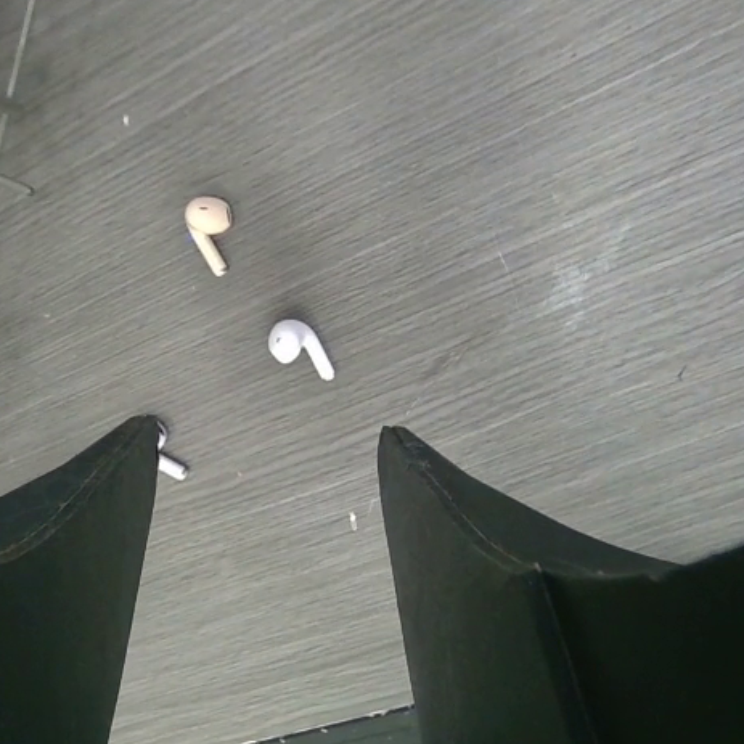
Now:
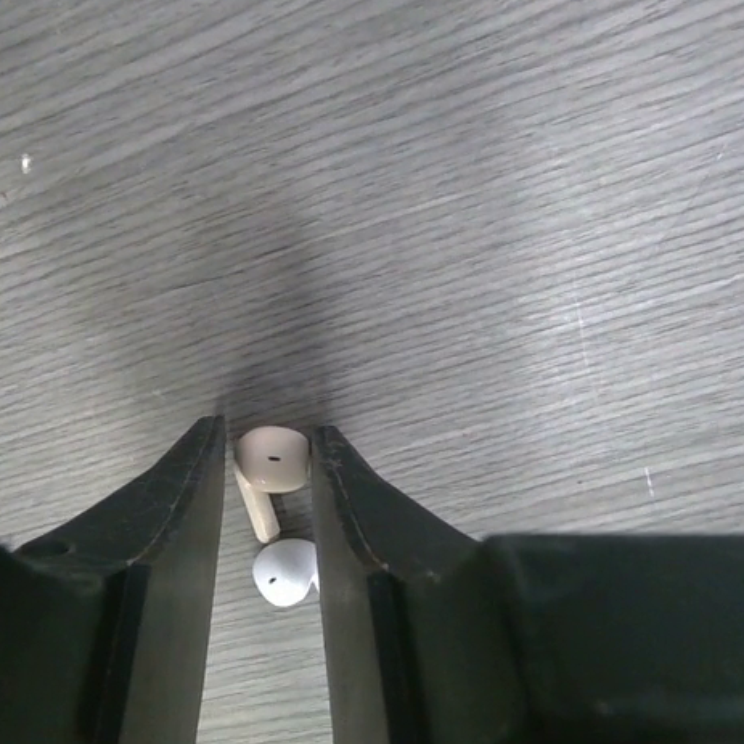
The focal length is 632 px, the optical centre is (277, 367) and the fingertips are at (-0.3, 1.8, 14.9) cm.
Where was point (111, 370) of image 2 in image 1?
[177, 234]
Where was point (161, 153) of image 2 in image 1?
[197, 103]
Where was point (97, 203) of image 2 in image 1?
[165, 136]
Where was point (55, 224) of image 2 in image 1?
[143, 151]
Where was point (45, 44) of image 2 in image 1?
[133, 54]
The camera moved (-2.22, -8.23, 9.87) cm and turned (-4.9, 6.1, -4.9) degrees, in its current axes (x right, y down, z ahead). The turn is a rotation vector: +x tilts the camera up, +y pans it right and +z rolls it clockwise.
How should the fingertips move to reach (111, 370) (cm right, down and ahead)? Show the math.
In image 1: (177, 234)
Lens distortion: small
Without the rotation = (177, 234) rotated by (4.9, -6.1, 4.9) degrees = (118, 161)
Parallax in y = 161 − 370 = -209 px
Pixels from centre = 161 − 367 = -206 px
Depth = (focal length × move down − pixels from centre × move ahead) / parallax = (632 × (-8.23) − (-206) × 9.87) / (-209) = (-5201.36 − (-2033.22)) / (-209) = -3168.14 / (-209) = 15.2 cm
Right of the camera = (x − centre x) × depth / focal length = (111 − 277) × 15.2 / 632 = -4.0 cm
Down from the camera = (y − centre y) × depth / focal length = (370 − 367) × 15.2 / 632 = 0.1 cm
From the fingertips = (right, down, depth) − fingertips = (-4.0, 0.1, 15.2) − (-0.3, 1.8, 14.9) = (-3.7, -1.7, 0.3) cm
Between the fingers? maybe
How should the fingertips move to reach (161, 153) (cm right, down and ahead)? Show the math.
In image 1: (197, 103)
Lens distortion: small
Without the rotation = (197, 103) rotated by (4.9, -6.1, 4.9) degrees = (149, 22)
Parallax in y = 22 − 153 = -131 px
Pixels from centre = 22 − 367 = -345 px
Depth = (focal length × move down − pixels from centre × move ahead) / parallax = (632 × (-8.23) − (-345) × 9.87) / (-131) = (-5201.36 − (-3405.15)) / (-131) = -1796.21 / (-131) = 13.7 cm
Right of the camera = (x − centre x) × depth / focal length = (161 − 277) × 13.7 / 632 = -2.5 cm
Down from the camera = (y − centre y) × depth / focal length = (153 − 367) × 13.7 / 632 = -4.6 cm
From the fingertips = (right, down, depth) − fingertips = (-2.5, -4.6, 13.7) − (-0.3, 1.8, 14.9) = (-2.2, -6.4, -1.2) cm
Between the fingers? no
